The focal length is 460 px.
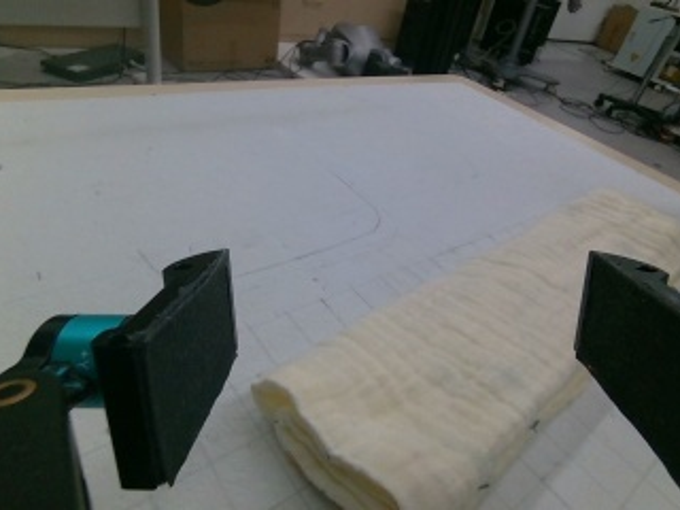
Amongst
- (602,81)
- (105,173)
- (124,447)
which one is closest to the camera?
(124,447)

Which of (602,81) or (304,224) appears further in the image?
(602,81)

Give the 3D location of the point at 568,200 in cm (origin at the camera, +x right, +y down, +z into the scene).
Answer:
(19.2, -4.5, 37.7)

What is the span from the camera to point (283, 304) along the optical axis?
22.2cm

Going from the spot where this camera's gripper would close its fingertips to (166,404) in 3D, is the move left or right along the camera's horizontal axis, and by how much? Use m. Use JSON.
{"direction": "left", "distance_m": 0.042}

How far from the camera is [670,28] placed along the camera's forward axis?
3.331m

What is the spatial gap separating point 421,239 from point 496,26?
12.158ft

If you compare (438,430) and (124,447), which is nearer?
(124,447)

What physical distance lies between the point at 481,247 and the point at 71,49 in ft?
8.033

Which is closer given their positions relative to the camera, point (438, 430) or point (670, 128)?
point (438, 430)

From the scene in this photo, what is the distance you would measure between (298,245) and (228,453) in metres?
0.126

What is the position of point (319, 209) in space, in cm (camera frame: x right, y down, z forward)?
(-1.2, -2.9, 29.5)

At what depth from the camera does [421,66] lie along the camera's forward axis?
1.408m

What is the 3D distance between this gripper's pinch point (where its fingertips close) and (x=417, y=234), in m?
0.184

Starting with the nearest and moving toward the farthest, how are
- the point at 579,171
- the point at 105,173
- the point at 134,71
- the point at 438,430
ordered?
the point at 438,430 → the point at 105,173 → the point at 579,171 → the point at 134,71

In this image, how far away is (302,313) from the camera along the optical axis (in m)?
0.220

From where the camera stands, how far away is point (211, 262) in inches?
3.81

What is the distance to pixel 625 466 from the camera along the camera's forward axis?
18.3 centimetres

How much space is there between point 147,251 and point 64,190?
0.072 m

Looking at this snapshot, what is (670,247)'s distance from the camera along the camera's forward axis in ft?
0.917

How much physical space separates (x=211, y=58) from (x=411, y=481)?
2.465 m

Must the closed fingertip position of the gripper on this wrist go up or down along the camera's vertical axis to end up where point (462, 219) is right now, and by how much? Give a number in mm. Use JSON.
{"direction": "up", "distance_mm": 32}

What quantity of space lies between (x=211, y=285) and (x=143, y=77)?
2.184 m

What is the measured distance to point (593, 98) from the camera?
336.2cm

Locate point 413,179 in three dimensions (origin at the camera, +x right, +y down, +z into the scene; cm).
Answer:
(5.7, -5.8, 35.2)

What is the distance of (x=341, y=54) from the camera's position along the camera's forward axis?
7.855ft

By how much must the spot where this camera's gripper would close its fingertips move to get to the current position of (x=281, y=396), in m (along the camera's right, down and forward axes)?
(-0.035, 0.040, 0.043)
